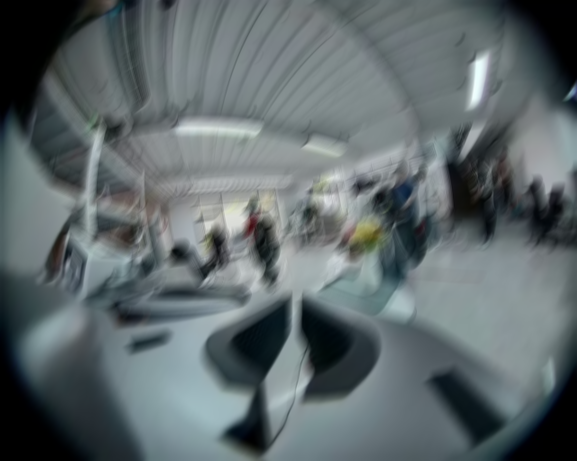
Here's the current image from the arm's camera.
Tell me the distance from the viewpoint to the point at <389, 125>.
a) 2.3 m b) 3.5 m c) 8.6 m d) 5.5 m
a
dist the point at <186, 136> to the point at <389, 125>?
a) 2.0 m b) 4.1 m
b
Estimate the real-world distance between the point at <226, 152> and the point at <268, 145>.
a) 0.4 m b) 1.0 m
b
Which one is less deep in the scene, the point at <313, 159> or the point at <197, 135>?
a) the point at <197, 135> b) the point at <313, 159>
a
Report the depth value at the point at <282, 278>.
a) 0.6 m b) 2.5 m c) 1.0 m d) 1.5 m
b
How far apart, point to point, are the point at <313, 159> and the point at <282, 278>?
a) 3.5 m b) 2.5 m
a
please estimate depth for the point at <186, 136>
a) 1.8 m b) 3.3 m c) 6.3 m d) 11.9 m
a
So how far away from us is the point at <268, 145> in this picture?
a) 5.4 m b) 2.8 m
b
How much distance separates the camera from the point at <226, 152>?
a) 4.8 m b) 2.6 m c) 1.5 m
b
